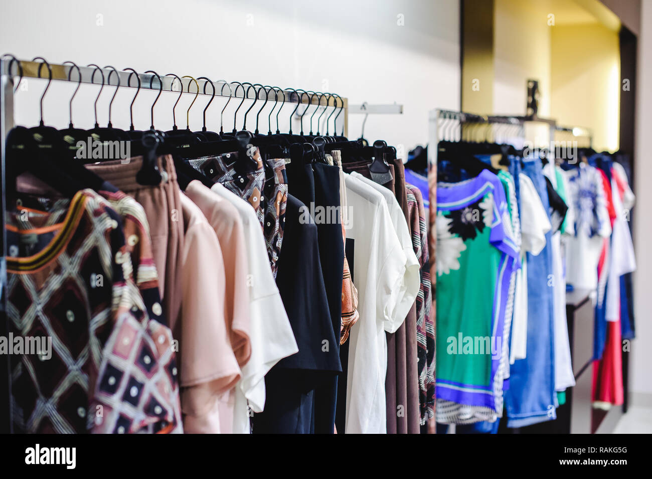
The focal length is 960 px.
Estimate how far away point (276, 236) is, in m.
2.07
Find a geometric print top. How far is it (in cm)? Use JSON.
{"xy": [84, 326], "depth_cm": 177.6}
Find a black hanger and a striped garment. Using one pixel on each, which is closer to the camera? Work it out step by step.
Black hanger: pixel (45, 156), depth ~ 183.3 cm
Striped garment: pixel (423, 309), depth ~ 252.6 cm
Compare the depths: 183.3 < 252.6
Closer to the camera: black hanger
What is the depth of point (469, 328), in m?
2.75
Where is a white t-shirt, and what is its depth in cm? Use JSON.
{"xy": [372, 306], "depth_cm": 229.5}
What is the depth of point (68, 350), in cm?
177.9
